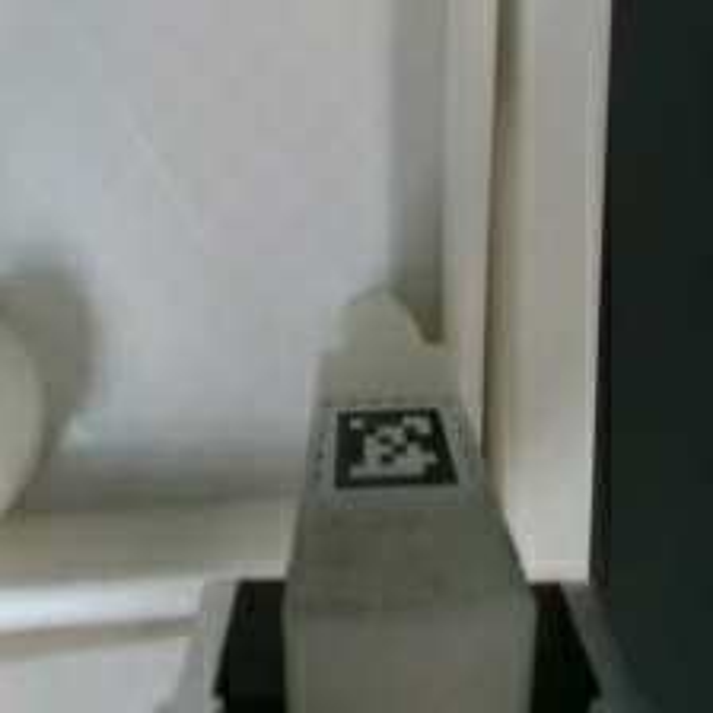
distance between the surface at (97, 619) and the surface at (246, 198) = 7.3cm
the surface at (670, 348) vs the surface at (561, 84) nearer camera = the surface at (561, 84)
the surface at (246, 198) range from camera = 14.2cm
